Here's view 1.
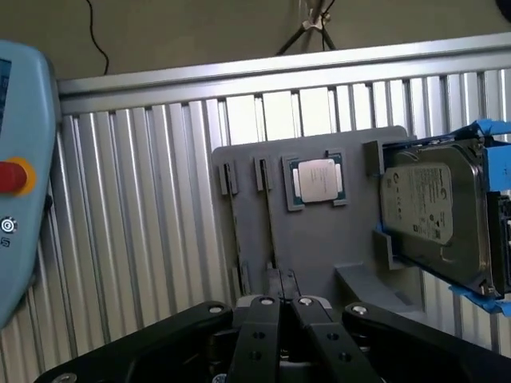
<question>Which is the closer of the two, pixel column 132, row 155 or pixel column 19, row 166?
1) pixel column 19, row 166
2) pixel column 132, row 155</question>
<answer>1)</answer>
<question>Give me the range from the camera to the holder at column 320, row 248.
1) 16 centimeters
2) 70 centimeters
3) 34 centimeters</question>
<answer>3)</answer>
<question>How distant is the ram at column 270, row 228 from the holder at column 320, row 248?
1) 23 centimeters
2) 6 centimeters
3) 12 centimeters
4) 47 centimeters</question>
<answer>2)</answer>
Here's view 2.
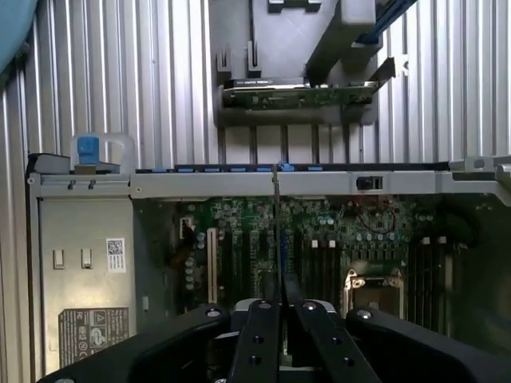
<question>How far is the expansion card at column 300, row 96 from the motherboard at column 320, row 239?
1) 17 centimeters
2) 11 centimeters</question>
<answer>1)</answer>
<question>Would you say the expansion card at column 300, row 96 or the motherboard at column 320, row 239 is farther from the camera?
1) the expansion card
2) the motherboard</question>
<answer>2)</answer>
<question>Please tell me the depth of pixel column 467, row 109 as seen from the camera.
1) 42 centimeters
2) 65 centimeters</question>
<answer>1)</answer>
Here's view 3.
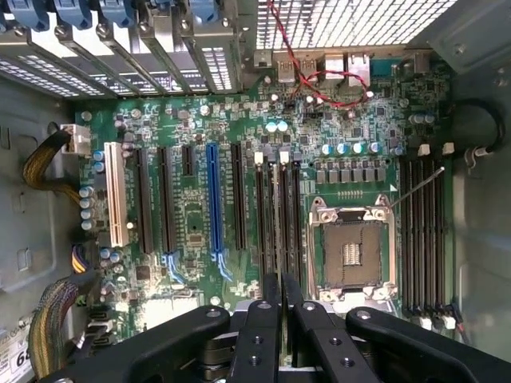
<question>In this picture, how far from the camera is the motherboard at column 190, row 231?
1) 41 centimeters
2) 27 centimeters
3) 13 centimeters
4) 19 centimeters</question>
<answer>2)</answer>
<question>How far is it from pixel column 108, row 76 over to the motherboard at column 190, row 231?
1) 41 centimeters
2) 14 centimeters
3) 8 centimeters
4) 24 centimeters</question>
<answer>2)</answer>
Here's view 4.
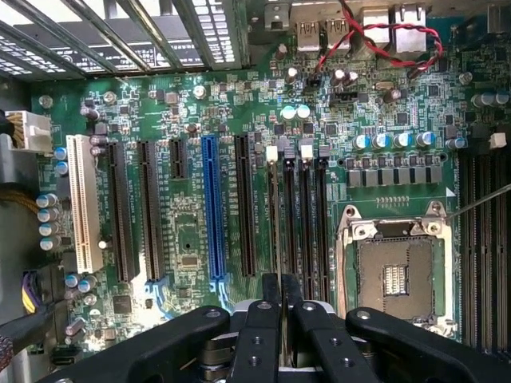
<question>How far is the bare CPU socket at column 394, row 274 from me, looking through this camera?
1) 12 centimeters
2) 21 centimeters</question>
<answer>2)</answer>
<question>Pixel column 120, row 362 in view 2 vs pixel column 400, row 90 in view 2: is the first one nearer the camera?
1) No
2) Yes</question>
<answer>2)</answer>
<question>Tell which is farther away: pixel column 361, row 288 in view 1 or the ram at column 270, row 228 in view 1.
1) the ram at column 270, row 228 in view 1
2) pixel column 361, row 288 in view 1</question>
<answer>1)</answer>
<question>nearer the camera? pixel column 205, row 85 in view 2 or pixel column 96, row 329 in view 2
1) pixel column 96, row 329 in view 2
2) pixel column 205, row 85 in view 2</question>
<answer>1)</answer>
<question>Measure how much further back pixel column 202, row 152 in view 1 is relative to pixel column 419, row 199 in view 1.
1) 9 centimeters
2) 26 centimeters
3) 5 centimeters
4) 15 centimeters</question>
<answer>1)</answer>
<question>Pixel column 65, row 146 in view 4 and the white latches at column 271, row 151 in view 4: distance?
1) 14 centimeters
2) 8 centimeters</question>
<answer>1)</answer>
